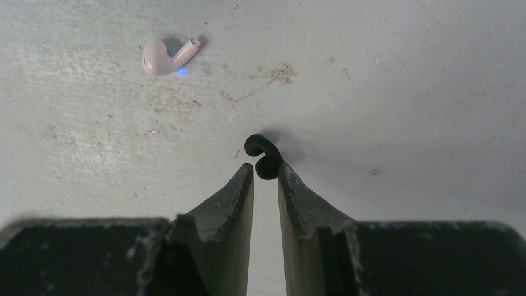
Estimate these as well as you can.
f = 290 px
> Horizontally in the image, which side of the white earbud at <160, 64> is the gripper on?
a: left
b: right
b
> In image coordinates, must the black earbud at <258, 145> move up or down to reach the white earbud at <160, 64>?
a: down
b: up
b
> Seen from the wrist camera, is moving the black earbud at <258, 145> toward the white earbud at <160, 64> a move to the right or to the left?
a: left
b: right
a
